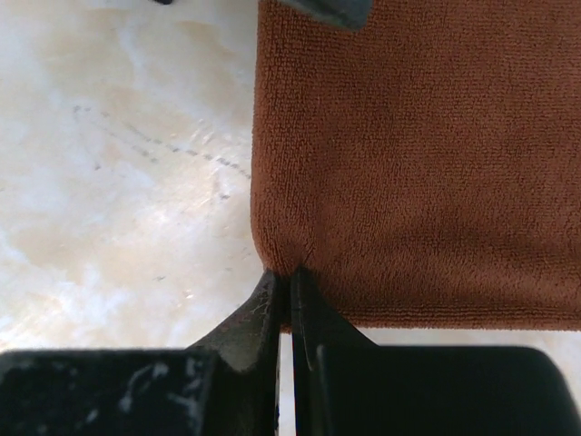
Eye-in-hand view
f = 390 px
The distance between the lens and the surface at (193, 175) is 5.8 inches.
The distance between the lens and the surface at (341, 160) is 5.4 inches.
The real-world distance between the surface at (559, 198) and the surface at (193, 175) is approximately 5.3 inches.
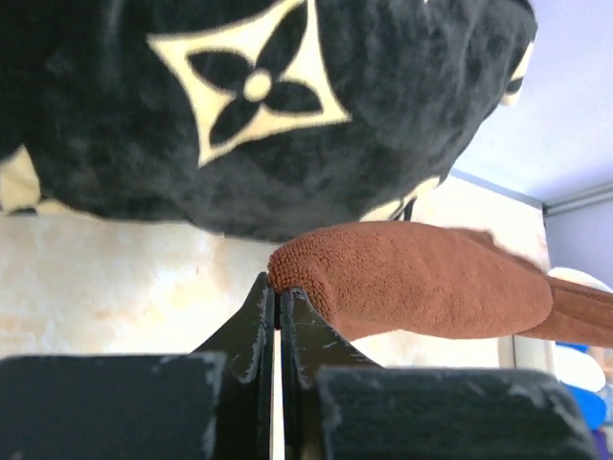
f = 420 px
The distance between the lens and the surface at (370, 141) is 14.2 inches.
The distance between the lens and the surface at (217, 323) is 18.6 inches.
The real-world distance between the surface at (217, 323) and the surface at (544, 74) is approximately 21.2 inches.
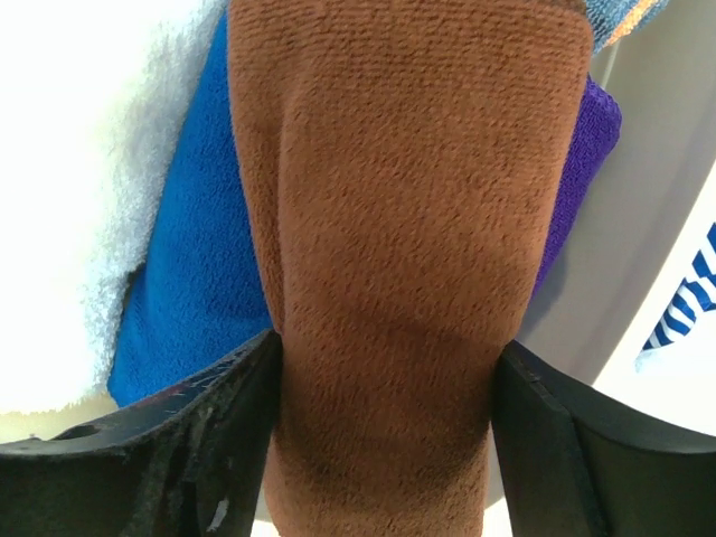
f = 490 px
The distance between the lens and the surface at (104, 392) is 7.1 inches.
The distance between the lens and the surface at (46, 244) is 5.7 inches.
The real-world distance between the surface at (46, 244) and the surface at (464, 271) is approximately 4.7 inches.
